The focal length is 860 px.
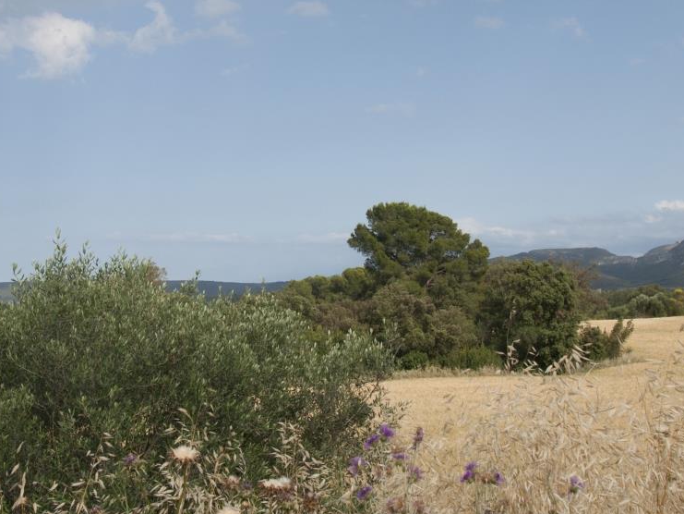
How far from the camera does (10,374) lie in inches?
314

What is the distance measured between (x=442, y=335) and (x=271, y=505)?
4065cm

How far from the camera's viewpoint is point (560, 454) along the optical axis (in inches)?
213

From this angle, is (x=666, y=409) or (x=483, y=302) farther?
(x=483, y=302)

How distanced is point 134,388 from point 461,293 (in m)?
50.2

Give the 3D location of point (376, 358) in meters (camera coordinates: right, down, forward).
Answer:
(0.36, 1.11, 9.77)

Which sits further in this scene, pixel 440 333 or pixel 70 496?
pixel 440 333

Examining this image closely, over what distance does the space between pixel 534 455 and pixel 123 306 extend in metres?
4.36

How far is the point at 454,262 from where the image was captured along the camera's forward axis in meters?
61.1

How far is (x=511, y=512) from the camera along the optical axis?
5.19 meters

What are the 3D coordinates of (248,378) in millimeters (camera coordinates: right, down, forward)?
(-916, 1179, 8468)

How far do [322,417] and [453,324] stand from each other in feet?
121

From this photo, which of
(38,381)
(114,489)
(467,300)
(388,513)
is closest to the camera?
(388,513)

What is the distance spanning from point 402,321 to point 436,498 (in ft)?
135

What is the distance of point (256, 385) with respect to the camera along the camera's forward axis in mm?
8583

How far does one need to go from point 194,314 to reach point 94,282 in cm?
105

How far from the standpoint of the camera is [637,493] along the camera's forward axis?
4.82 meters

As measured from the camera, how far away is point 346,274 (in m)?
63.0

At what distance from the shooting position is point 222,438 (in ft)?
26.1

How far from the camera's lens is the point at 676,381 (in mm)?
5994

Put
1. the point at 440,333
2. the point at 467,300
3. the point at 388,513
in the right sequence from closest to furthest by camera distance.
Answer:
the point at 388,513 → the point at 440,333 → the point at 467,300

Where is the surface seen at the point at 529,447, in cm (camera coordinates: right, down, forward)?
(113, 116, 555)

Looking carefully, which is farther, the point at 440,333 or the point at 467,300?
the point at 467,300
